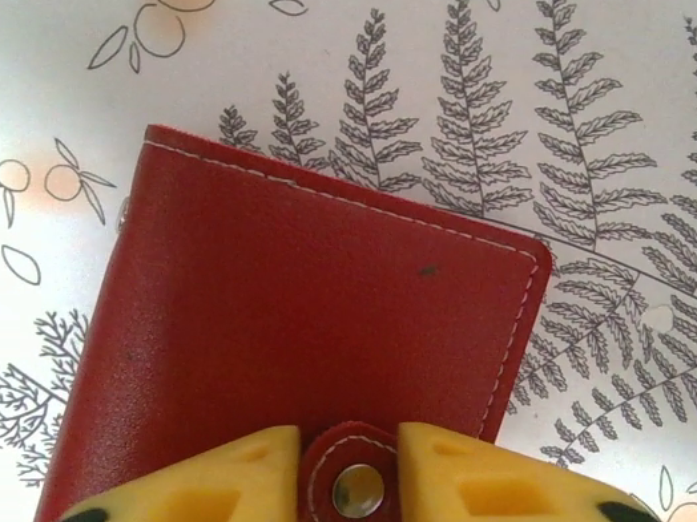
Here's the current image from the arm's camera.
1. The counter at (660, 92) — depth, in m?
Approximately 0.104 metres
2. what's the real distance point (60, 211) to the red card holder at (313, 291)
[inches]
Approximately 2.0 inches
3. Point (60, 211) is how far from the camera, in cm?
Approximately 9.6 centimetres
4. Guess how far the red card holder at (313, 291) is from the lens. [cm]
Approximately 8.5 centimetres
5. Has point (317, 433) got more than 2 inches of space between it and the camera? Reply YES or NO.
YES
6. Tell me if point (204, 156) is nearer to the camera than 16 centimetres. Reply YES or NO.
YES
